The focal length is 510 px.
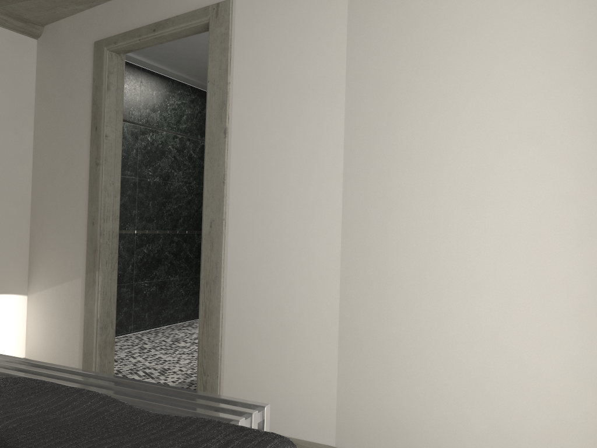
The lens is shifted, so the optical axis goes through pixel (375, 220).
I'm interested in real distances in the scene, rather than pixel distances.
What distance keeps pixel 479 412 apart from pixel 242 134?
1974 millimetres

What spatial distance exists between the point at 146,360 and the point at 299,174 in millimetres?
2549

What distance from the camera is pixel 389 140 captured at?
2579 mm

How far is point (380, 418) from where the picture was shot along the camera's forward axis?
8.41 ft

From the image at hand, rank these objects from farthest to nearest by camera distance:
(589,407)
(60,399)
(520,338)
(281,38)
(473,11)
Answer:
(281,38) > (473,11) > (520,338) > (589,407) > (60,399)

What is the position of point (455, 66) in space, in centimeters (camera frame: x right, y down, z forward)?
(38, -72, 240)

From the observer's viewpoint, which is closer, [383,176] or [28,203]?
[383,176]

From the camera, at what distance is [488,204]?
229 centimetres

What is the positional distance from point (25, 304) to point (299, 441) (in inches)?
118

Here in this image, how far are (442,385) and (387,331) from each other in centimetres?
37

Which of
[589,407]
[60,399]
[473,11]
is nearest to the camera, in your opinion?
[60,399]

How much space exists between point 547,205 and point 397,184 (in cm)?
74

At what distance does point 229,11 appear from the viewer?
3037mm

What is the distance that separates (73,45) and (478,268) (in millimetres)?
3690

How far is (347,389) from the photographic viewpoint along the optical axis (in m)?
2.67

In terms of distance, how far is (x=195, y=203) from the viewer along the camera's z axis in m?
6.13

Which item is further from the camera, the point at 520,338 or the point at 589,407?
the point at 520,338

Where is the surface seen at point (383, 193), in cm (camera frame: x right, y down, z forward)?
(5, -14, 259)

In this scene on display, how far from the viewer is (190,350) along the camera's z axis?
15.3 ft

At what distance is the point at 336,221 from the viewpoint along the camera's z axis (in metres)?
2.74

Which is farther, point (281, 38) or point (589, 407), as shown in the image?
point (281, 38)

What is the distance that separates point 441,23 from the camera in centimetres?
244

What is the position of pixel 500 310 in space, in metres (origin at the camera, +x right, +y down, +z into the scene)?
(0.55, 0.40, 2.25)
